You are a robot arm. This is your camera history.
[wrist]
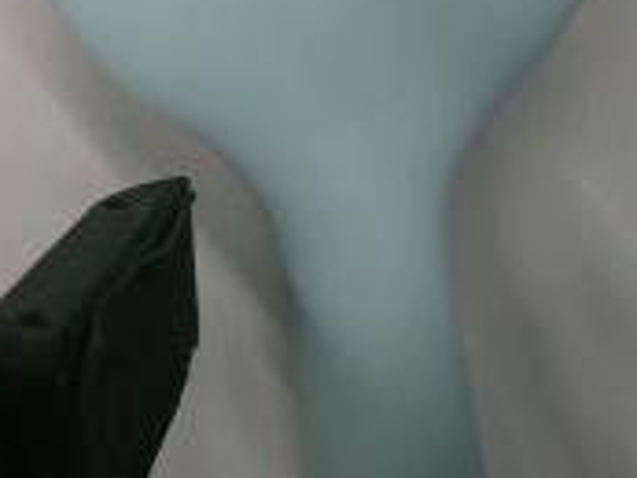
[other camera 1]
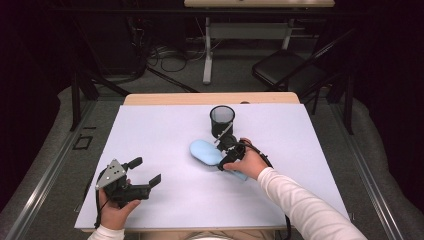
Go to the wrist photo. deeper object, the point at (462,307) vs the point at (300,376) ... point at (462,307)
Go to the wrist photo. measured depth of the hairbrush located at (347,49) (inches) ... 3
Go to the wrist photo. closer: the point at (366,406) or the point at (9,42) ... point at (366,406)
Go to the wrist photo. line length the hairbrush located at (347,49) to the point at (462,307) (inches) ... 2
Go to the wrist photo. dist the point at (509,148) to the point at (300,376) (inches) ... 2
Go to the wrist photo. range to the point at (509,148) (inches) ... 5
